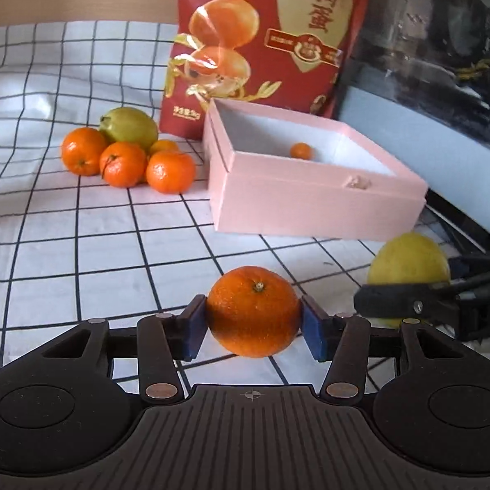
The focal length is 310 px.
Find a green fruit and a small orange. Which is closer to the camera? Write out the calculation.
Green fruit: pixel (130, 129), depth ~ 28.0 cm
Small orange: pixel (300, 151), depth ~ 40.4 cm
Compare the depths: 28.0 < 40.4
Closer: green fruit
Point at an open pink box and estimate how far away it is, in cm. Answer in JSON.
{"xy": [315, 212], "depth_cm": 25.1}
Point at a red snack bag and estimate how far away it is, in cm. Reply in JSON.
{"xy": [263, 38], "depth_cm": 34.2}
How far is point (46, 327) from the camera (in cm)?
13.4
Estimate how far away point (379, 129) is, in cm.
40.7
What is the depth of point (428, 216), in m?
0.367
